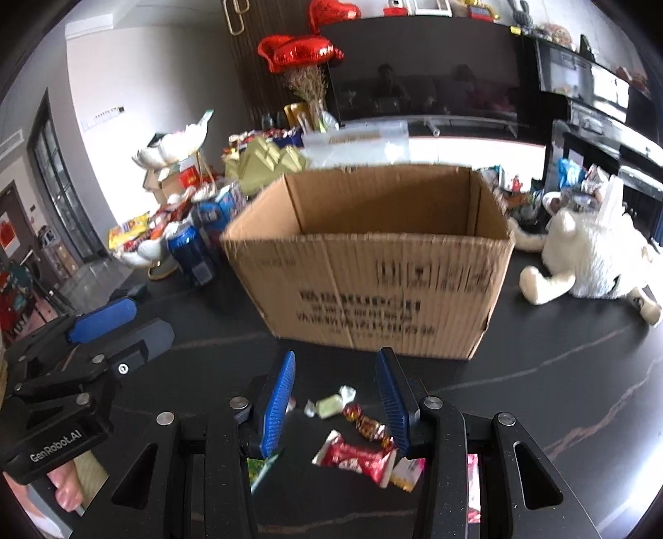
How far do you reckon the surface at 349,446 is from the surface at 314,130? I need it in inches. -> About 62.3 inches
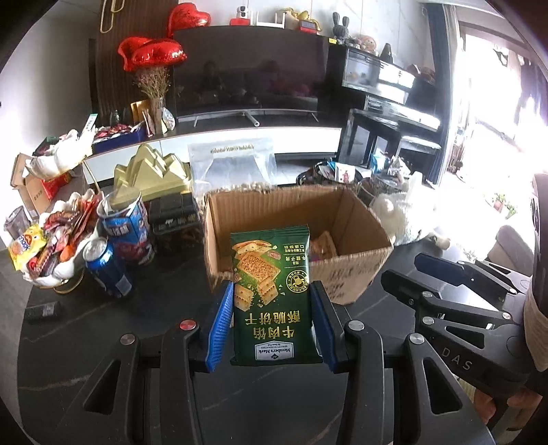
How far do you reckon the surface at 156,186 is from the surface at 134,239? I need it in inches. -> About 5.5 inches
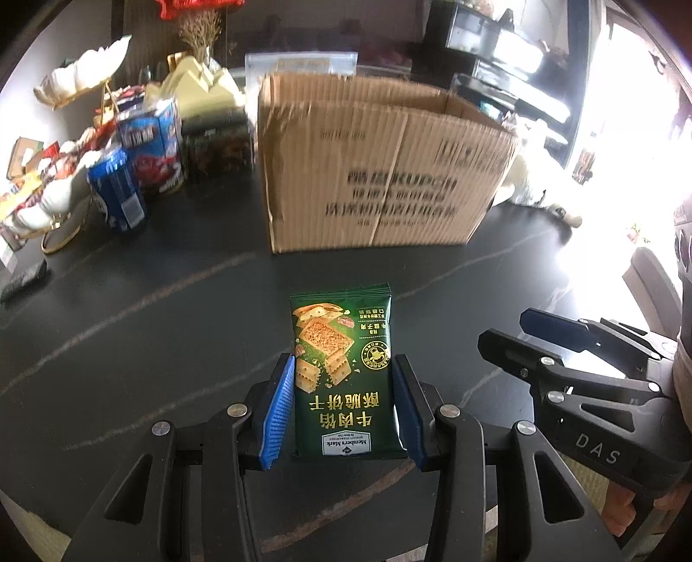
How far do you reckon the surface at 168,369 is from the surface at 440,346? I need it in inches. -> About 9.3 inches
